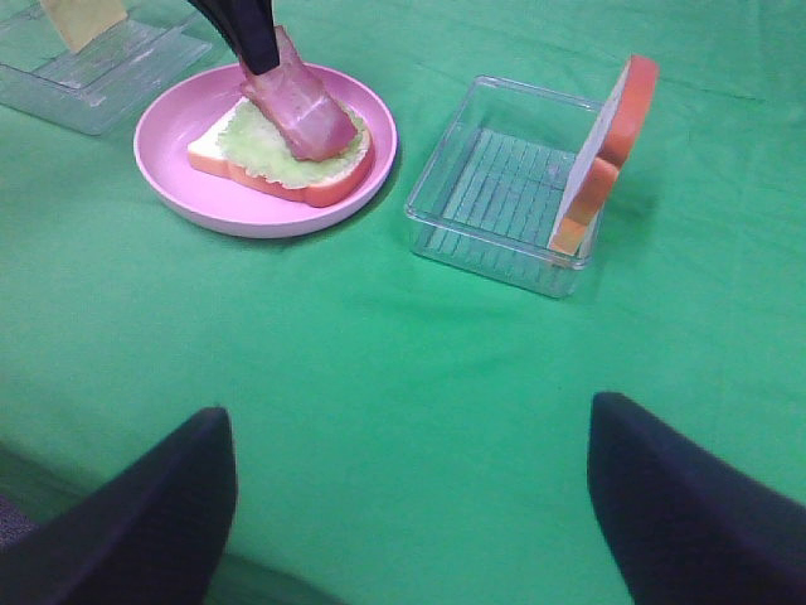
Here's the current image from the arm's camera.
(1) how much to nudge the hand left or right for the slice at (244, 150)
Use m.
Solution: Best guess: 0.115 m to the left.
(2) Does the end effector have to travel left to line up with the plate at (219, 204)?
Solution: yes
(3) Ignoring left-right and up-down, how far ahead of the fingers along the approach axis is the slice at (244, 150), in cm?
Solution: About 40.0 cm, forward only.
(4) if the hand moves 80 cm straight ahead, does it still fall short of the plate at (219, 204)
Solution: no
